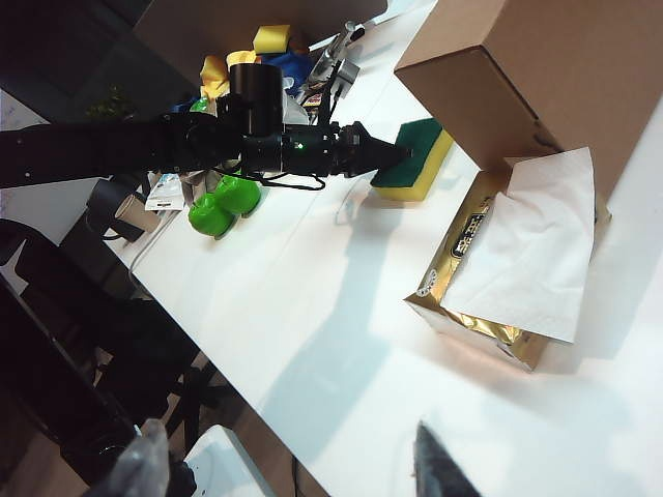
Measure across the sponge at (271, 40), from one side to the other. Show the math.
Physical span ≈ 6.3 cm
Opposite edges: (271, 25), (271, 53)
Span in pixels = 53 - 25 = 28 px
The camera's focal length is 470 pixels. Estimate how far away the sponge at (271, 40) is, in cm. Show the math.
Depth = focal length · physical span / span in pixels = 470 · 6.3 / 28 = 105.8 cm
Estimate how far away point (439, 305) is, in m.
0.34
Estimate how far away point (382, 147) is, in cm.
55.0
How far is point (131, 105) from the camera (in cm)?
159.4
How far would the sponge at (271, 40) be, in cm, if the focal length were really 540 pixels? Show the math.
Depth = focal length · physical span / span in pixels = 540 · 6.3 / 28 = 121.5 cm
